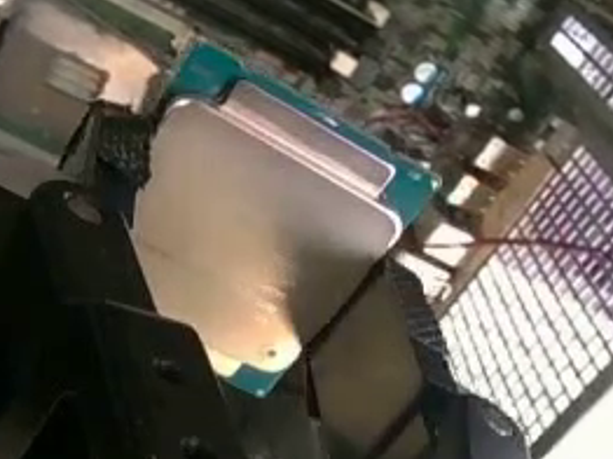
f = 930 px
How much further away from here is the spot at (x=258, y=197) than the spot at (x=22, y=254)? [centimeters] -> 4.0
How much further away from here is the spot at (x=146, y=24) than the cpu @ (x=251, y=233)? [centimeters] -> 18.8
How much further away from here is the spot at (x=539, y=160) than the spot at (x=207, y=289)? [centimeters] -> 20.1
